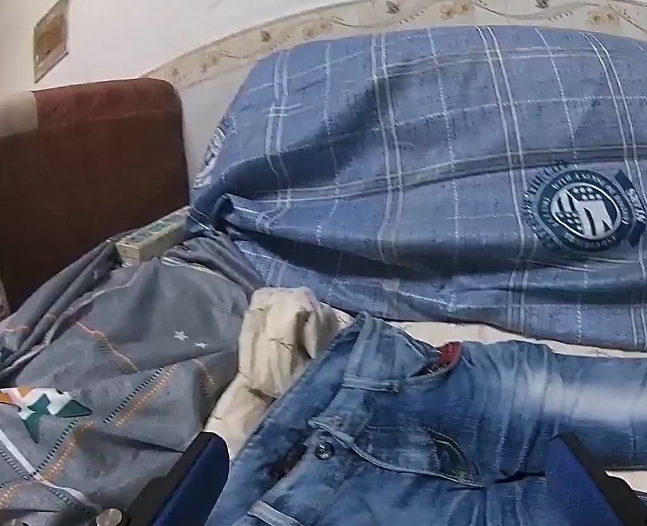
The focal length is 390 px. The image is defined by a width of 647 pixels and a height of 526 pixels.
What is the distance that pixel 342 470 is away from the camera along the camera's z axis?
265 millimetres

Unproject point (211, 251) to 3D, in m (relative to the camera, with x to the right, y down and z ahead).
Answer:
(-0.161, -0.019, 0.547)

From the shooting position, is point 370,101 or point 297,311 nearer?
point 297,311

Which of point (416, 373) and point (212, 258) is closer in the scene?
point (416, 373)

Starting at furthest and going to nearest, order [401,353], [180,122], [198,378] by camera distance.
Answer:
1. [180,122]
2. [401,353]
3. [198,378]

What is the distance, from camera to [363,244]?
45.0cm

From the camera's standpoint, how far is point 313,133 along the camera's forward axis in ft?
1.633

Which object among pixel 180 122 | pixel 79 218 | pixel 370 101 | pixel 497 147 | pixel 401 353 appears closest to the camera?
pixel 401 353

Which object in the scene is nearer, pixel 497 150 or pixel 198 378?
pixel 198 378

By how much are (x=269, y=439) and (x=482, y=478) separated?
0.176m

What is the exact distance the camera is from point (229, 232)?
0.564 m

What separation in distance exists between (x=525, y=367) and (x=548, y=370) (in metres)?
0.026

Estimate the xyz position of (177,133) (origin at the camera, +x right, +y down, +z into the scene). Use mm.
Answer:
(-389, -348, 943)

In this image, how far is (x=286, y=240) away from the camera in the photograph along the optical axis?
503 millimetres

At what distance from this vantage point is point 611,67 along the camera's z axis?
36.8 cm

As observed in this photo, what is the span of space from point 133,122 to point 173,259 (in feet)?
1.557

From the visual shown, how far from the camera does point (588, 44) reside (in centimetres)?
39.0

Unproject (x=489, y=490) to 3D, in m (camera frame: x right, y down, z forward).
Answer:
(0.117, 0.162, 0.226)

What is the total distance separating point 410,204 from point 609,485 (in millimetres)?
432

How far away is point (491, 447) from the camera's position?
23.6 centimetres

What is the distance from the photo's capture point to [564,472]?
0.079 m

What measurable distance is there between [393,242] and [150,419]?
12.29 inches

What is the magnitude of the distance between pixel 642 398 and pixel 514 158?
1.025 ft
